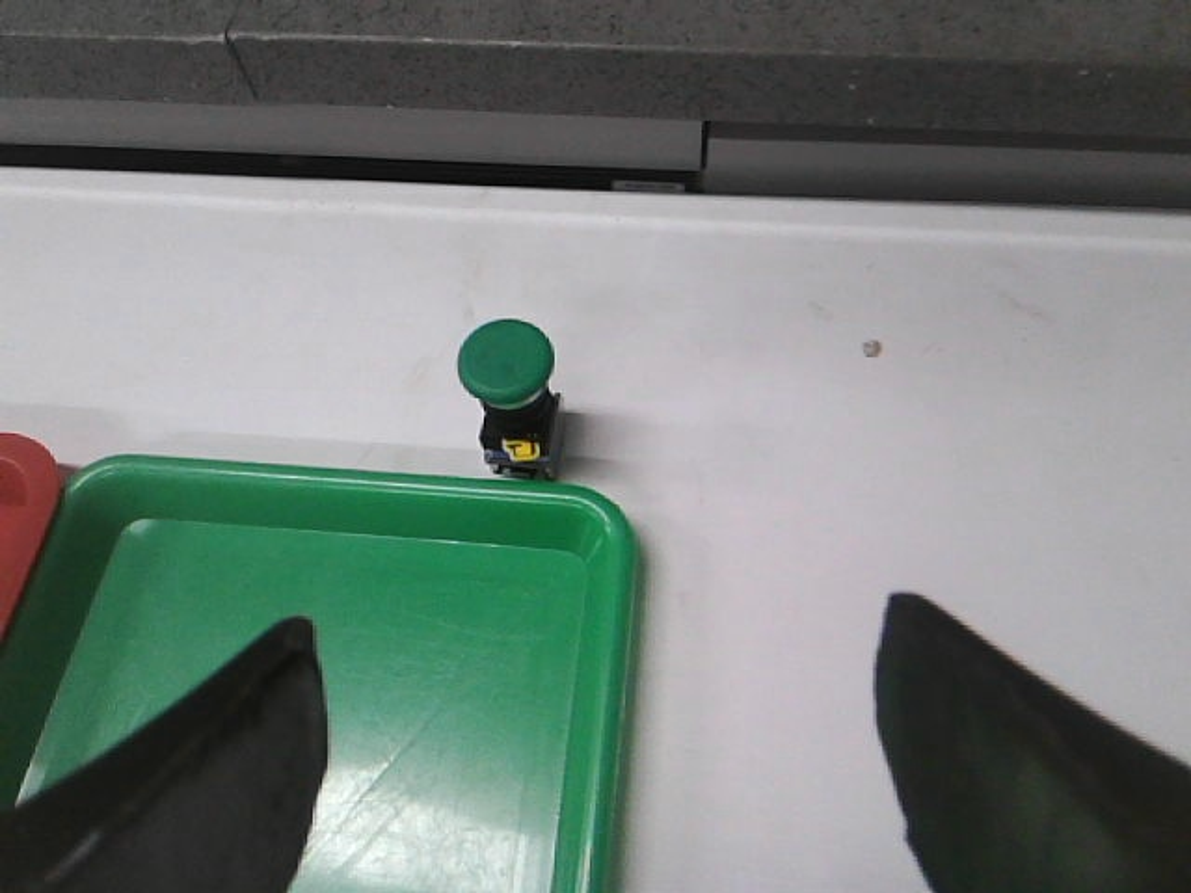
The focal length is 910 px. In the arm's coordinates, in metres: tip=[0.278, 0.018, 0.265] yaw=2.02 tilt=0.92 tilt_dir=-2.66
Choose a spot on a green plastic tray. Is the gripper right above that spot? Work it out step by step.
Green plastic tray: pixel (469, 603)
Going straight down, the gripper lands at: (645, 886)
Gap right in the picture ≈ -0.069 m
Gap up in the picture ≈ 0.106 m
Picture right, in the arm's axes = (cos(yaw), sin(yaw)) = (cos(2.02), sin(2.02)) = (-0.434, 0.901)
Picture up, in the arm's axes = (-sin(yaw), cos(yaw)) = (-0.901, -0.434)
Move = gap right · picture right + gap up · picture up = -0.069 · (-0.434, 0.901) + 0.106 · (-0.901, -0.434) = (-0.066, -0.108) m
Goal = tip + move = (0.278, 0.018) + (-0.066, -0.108) = (0.212, -0.090) m
Length of the move = √((-0.066)² + (-0.108)²) = 0.127 m
Lined up (within 0.02 m)? 0.127 ≥ 0.02, so no
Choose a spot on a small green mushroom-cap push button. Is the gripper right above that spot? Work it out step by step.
Small green mushroom-cap push button: pixel (507, 358)
Going straight down, the gripper lands at: (645, 886)
Gap right in the picture ≈ -0.044 m
Gap up in the picture ≈ 0.176 m
Picture right, in the arm's axes = (cos(yaw), sin(yaw)) = (cos(2.02), sin(2.02)) = (-0.434, 0.901)
Picture up, in the arm's axes = (-sin(yaw), cos(yaw)) = (-0.901, -0.434)
Move = gap right · picture right + gap up · picture up = -0.044 · (-0.434, 0.901) + 0.176 · (-0.901, -0.434) = (-0.139, -0.116) m
Goal = tip + move = (0.278, 0.018) + (-0.139, -0.116) = (0.139, -0.098) m
Length of the move = √((-0.139)² + (-0.116)²) = 0.181 m
Lined up (within 0.02 m)? 0.181 ≥ 0.02, so no
